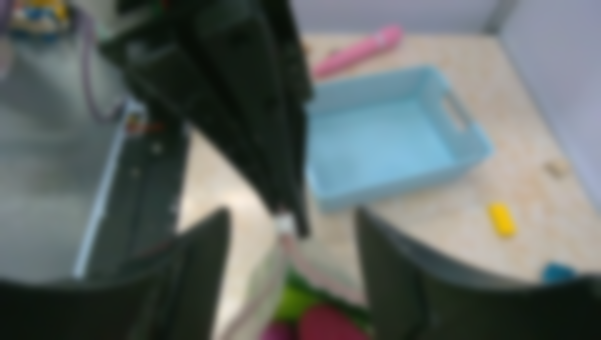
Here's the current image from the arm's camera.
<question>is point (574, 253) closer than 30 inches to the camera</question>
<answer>yes</answer>
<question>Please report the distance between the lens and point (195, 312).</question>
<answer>3.6 inches</answer>
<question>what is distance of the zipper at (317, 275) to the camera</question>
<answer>5.9 inches</answer>
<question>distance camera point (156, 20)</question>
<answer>4.1 inches</answer>
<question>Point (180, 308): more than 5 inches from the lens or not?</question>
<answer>no</answer>
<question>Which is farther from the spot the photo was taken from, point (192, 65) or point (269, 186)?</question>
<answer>point (269, 186)</answer>
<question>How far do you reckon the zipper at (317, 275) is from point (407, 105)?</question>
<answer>21.5 inches</answer>
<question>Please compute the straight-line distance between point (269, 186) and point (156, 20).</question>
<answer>3.3 inches</answer>
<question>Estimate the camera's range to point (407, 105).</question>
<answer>24.4 inches</answer>
